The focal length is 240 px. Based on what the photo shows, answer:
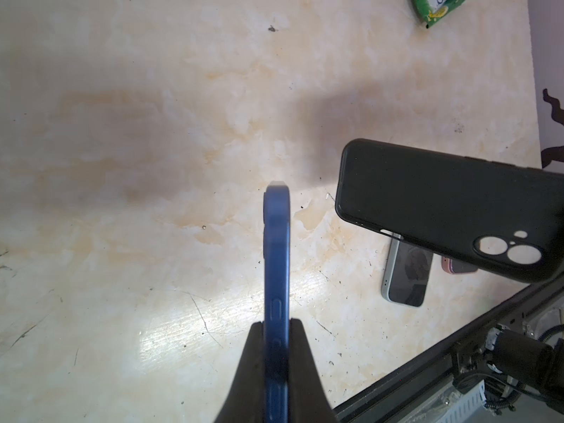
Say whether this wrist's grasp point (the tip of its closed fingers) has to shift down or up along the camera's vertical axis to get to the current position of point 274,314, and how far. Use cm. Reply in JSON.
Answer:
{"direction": "up", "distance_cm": 1.8}

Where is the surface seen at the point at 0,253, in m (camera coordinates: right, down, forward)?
(-0.203, 0.028, 0.163)

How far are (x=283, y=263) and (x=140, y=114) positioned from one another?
0.654ft

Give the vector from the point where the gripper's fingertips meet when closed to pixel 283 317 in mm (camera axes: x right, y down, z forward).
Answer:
(5, -17, -23)

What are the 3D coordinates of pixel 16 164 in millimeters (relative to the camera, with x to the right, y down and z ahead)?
(-196, -32, 165)

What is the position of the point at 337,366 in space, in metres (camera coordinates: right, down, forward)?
(0.066, 0.173, 0.293)

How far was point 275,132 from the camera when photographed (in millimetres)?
250

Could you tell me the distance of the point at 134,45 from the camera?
19.3 cm

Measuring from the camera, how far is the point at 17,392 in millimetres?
171

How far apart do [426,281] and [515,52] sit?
1.501 ft

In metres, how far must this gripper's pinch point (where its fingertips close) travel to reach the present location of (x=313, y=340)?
0.207

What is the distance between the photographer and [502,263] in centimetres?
17.7

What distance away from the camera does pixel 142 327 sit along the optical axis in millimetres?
203

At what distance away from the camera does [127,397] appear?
0.658 ft

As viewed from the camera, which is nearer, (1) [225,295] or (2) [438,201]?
(2) [438,201]

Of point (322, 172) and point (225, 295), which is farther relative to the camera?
point (322, 172)

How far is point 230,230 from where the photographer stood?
0.232 metres

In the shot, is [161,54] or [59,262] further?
[161,54]

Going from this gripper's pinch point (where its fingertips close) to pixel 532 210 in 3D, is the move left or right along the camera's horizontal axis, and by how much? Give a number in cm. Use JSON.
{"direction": "right", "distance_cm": 16.0}

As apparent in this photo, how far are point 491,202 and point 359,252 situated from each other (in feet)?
0.515

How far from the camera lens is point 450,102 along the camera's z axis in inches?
14.67

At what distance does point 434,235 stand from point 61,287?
11.44 inches

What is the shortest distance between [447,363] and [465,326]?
6.5 cm

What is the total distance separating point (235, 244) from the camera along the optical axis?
0.235 meters

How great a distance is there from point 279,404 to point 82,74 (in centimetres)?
24.7
